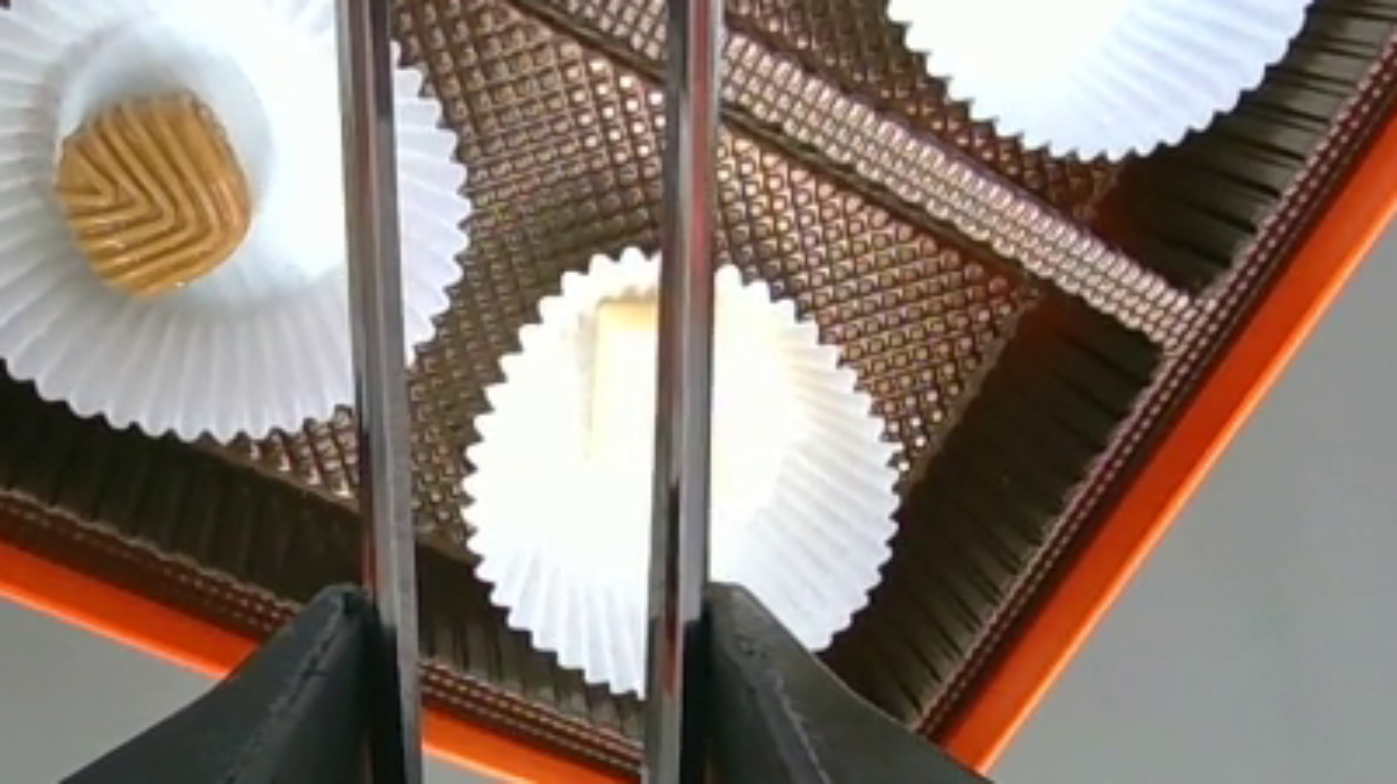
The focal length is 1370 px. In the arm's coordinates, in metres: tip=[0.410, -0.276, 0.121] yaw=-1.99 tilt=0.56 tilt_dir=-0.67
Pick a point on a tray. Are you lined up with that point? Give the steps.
Tray: pixel (1022, 416)
Where the gripper would land: (473, 430)
Offset right in the picture ~ 0.094 m
Offset up in the picture ~ -0.005 m
Picture right, in the arm's axes = (cos(yaw), sin(yaw)) = (cos(-1.99), sin(-1.99)) = (-0.407, -0.913)
Picture up, in the arm's axes = (-sin(yaw), cos(yaw)) = (0.913, -0.407)
Move = offset right * picture right + offset up * picture up = 0.094 * (-0.407, -0.913) + (-0.005) * (0.913, -0.407) = (-0.043, -0.084) m
Goal = tip + move = (0.410, -0.276) + (-0.043, -0.084) = (0.367, -0.360) m
Length of the move = sqrt((-0.043)**2 + (-0.084)**2) = 0.094 m
Lined up (within 0.02 m)? 0.094 >= 0.02, so no
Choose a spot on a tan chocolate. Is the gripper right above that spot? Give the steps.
Tan chocolate: pixel (155, 196)
Where the gripper would land: (473, 430)
Offset right in the picture ~ -0.047 m
Offset up in the picture ~ 0.036 m
Picture right, in the arm's axes = (cos(yaw), sin(yaw)) = (cos(-1.99), sin(-1.99)) = (-0.407, -0.913)
Picture up, in the arm's axes = (-sin(yaw), cos(yaw)) = (0.913, -0.407)
Move = offset right * picture right + offset up * picture up = -0.047 * (-0.407, -0.913) + 0.036 * (0.913, -0.407) = (0.052, 0.028) m
Goal = tip + move = (0.410, -0.276) + (0.052, 0.028) = (0.462, -0.248) m
Length of the move = sqrt(0.052**2 + 0.028**2) = 0.059 m
Lined up (within 0.02 m)? 0.059 >= 0.02, so no
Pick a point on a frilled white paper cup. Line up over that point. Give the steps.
Frilled white paper cup: pixel (242, 353)
Where the gripper would land: (473, 430)
Offset right in the picture ~ -0.035 m
Offset up in the picture ~ 0.012 m
Picture right, in the arm's axes = (cos(yaw), sin(yaw)) = (cos(-1.99), sin(-1.99)) = (-0.407, -0.913)
Picture up, in the arm's axes = (-sin(yaw), cos(yaw)) = (0.913, -0.407)
Move = offset right * picture right + offset up * picture up = -0.035 * (-0.407, -0.913) + 0.012 * (0.913, -0.407) = (0.025, 0.027) m
Goal = tip + move = (0.410, -0.276) + (0.025, 0.027) = (0.435, -0.249) m
Length of the move = sqrt(0.025**2 + 0.027**2) = 0.037 m
Already lined up (within 0.02 m)? 0.037 >= 0.02, so no
